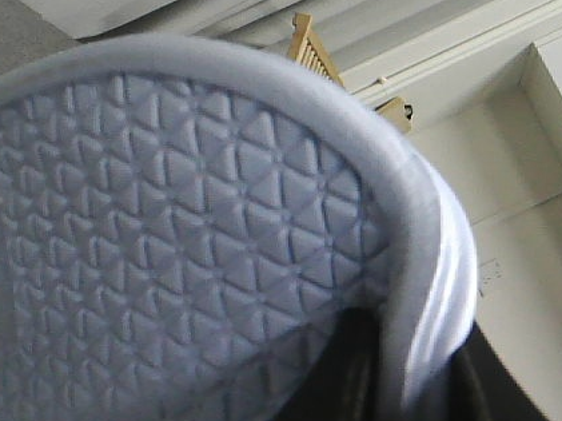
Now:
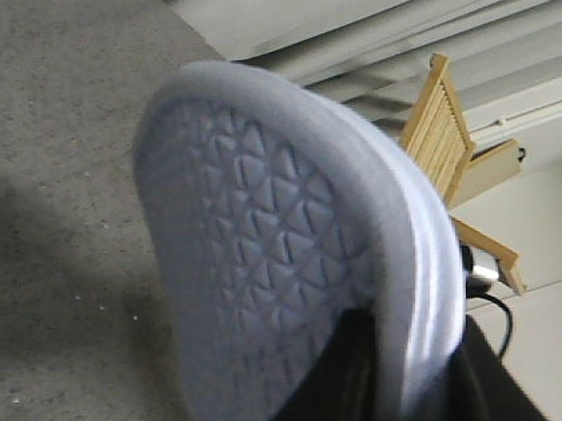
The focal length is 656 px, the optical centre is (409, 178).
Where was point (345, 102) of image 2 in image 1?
hidden
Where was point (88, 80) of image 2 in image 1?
out of view
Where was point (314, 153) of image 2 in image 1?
moved
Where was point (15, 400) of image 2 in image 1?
out of view
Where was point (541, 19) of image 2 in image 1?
out of view
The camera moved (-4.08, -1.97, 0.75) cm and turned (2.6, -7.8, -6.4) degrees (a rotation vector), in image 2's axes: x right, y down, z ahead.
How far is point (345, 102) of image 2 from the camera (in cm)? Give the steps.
Same point in image 1: hidden, so can't triangulate
Depth by eye ≈ 112.0 cm
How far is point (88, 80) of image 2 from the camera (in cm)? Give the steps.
Same point in image 1: out of view, so can't triangulate
Depth by eye ≈ 51.6 cm
